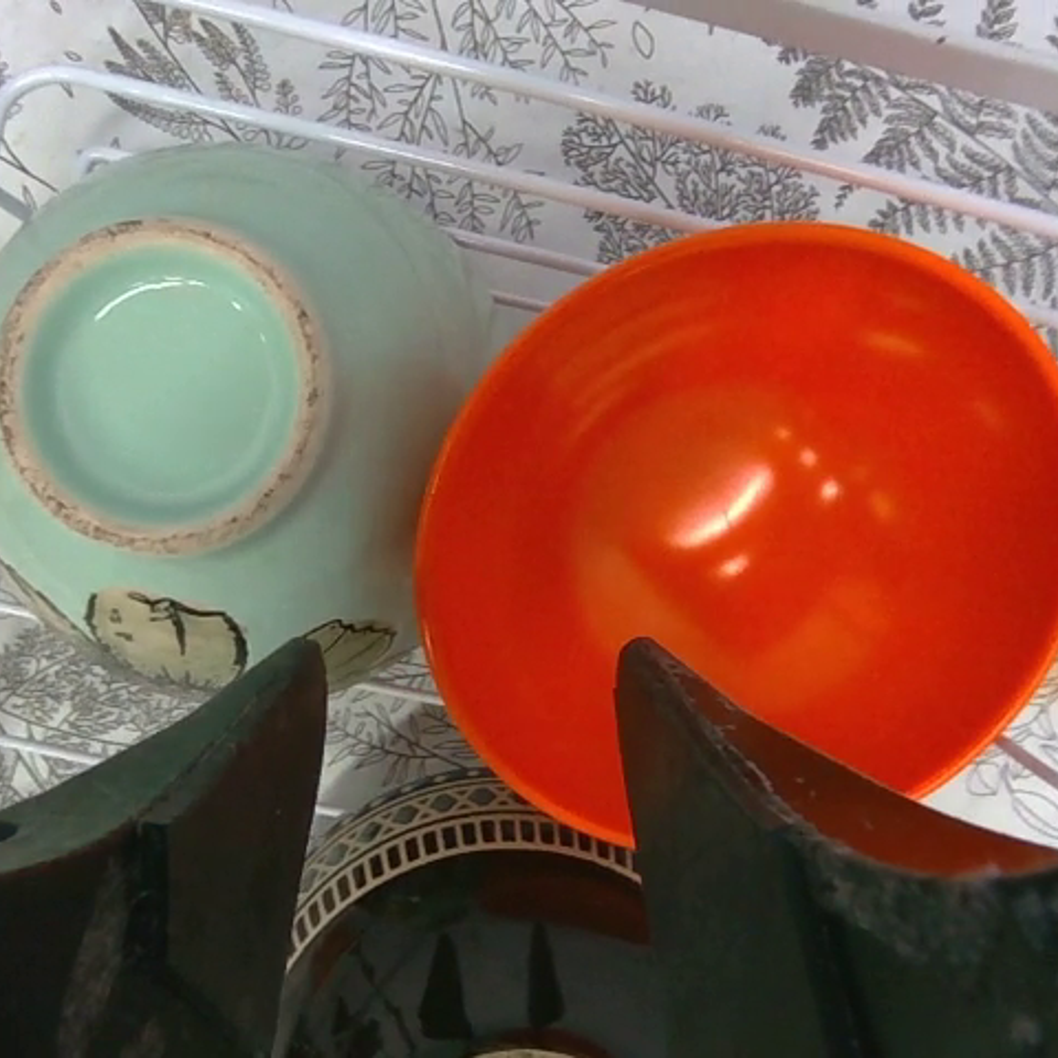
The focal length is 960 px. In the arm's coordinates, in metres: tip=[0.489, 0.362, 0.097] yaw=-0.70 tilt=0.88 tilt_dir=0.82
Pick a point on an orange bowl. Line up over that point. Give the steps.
Orange bowl: at (765, 468)
Going straight down, the gripper lands at: (467, 652)
Offset right in the image ≈ 0.053 m
Offset up in the image ≈ 0.030 m
Image right, in the arm's axes = (cos(yaw), sin(yaw)) = (cos(-0.70), sin(-0.70)) = (0.765, -0.644)
Image up, in the arm's axes = (-sin(yaw), cos(yaw)) = (0.644, 0.765)
Move = offset right × image right + offset up × image up = 0.053 × (0.765, -0.644) + 0.030 × (0.644, 0.765) = (0.060, -0.011) m
Goal = tip + move = (0.489, 0.362) + (0.060, -0.011) = (0.549, 0.351) m
Distance to move = √(0.060² + (-0.011)²) = 0.061 m
Lined up to begin with (within 0.02 m)? 0.061 ≥ 0.02, so no
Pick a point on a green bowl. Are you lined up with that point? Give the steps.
Green bowl: at (221, 342)
Going straight down, the gripper lands at: (467, 652)
Offset right in the image ≈ -0.038 m
Offset up in the image ≈ 0.049 m
Image right, in the arm's axes = (cos(yaw), sin(yaw)) = (cos(-0.70), sin(-0.70)) = (0.765, -0.644)
Image up, in the arm's axes = (-sin(yaw), cos(yaw)) = (0.644, 0.765)
Move = offset right × image right + offset up × image up = -0.038 × (0.765, -0.644) + 0.049 × (0.644, 0.765) = (0.002, 0.062) m
Goal = tip + move = (0.489, 0.362) + (0.002, 0.062) = (0.491, 0.424) m
Distance to move = √(0.002² + 0.062²) = 0.062 m
Lined up (within 0.02 m)? 0.062 ≥ 0.02, so no
